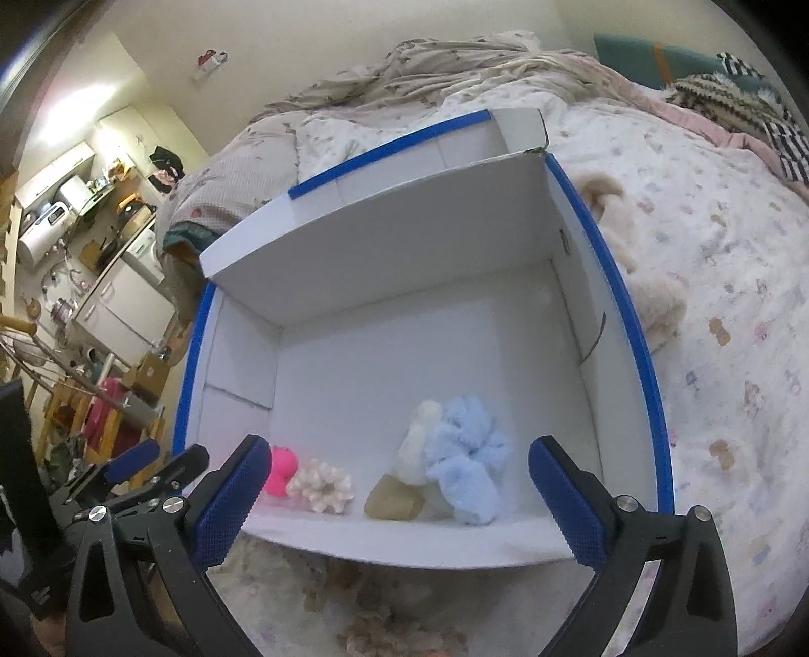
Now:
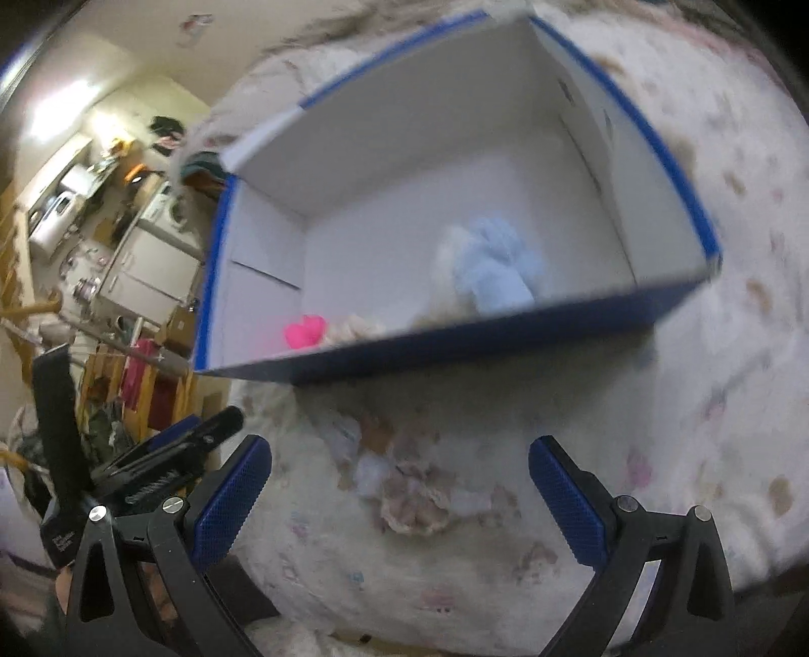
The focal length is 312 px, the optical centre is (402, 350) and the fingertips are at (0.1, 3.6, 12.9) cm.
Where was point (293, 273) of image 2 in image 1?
[264, 393]
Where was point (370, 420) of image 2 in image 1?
[336, 562]
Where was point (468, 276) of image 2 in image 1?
[436, 468]
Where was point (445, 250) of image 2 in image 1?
[418, 427]
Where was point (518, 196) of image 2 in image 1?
[496, 359]
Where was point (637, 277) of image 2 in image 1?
[602, 459]
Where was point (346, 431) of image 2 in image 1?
[312, 566]
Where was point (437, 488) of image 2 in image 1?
[395, 634]
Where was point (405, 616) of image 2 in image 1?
out of view
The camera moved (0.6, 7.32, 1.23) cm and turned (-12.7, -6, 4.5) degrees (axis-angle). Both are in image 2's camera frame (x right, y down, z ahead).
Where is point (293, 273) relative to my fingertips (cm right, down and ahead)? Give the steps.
Same point in image 1: (264, 393)
Lens distortion: too large to triangulate
Depth ≈ 33.3 cm
Right of the camera ≈ -12.4 cm
Down from the camera ≈ -8.8 cm
Offset = (right, down, depth) - fingertips = (-12.4, -8.8, 33.3) - (0.1, 3.6, 12.9) = (-12.5, -12.4, 20.4) cm
Is that point where the fingertips would close? no
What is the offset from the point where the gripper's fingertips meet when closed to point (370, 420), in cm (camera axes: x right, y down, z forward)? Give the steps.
Same point in image 1: (336, 562)
Lens distortion: too large to triangulate
Depth ≈ 24.1 cm
Right of the camera = (x - centre x) · depth / focal length = (370 - 402) · 24.1 / 312 = -2.5 cm
Down from the camera = (y - centre y) · depth / focal length = (420 - 350) · 24.1 / 312 = 5.4 cm
Offset = (right, down, depth) - fingertips = (-2.5, 5.4, 24.1) - (0.1, 3.6, 12.9) = (-2.6, 1.8, 11.2) cm
Is that point where the fingertips would close? no
